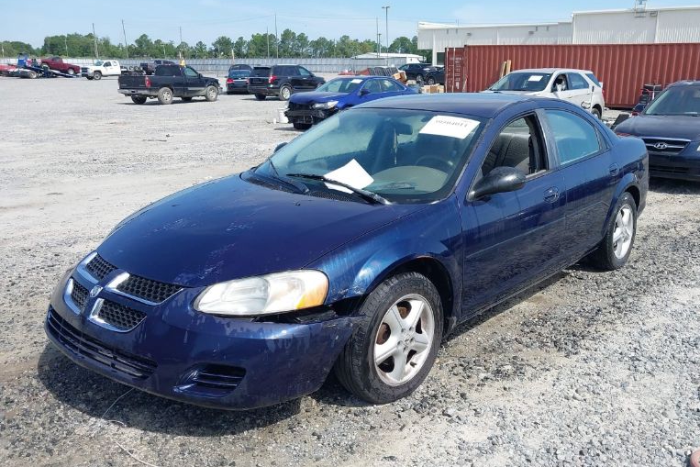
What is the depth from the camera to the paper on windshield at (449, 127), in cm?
411.3
